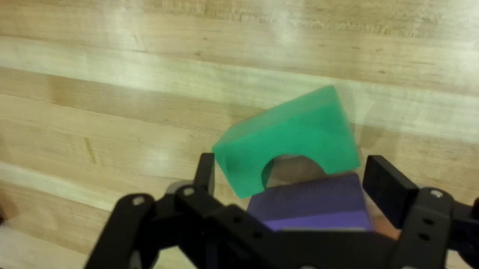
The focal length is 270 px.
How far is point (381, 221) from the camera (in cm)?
18.1
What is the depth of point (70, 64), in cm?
21.3
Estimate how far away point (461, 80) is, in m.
0.145
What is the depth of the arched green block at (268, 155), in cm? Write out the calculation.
True size ≈ 7.5 cm
Edges: (224, 173), (348, 124)
Size in the image = √((348 - 224)² + (173 - 124)²) = 133 px
Distance = focal length × true size / size in the image = 270 × 7.5 / 133 = 15.2 cm
